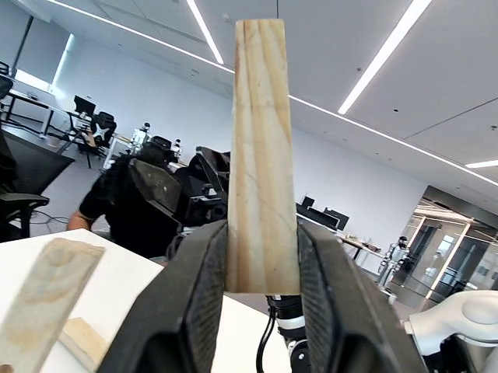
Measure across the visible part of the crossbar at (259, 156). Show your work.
Real size ≈ 2.6 cm
Edge pixels: (231, 156), (292, 156)
Apparent size = 292 - 231 = 61 px
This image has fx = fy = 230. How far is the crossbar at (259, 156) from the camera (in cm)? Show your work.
Depth = focal length * real size / apparent size = 230 * 2.6 / 61 = 9.8 cm
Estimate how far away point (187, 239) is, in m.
0.079
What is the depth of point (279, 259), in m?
0.090
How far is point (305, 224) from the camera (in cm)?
9.1
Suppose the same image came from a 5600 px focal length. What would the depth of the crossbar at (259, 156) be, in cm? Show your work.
Depth = focal length * real size / apparent size = 5600 * 2.6 / 61 = 238.7 cm
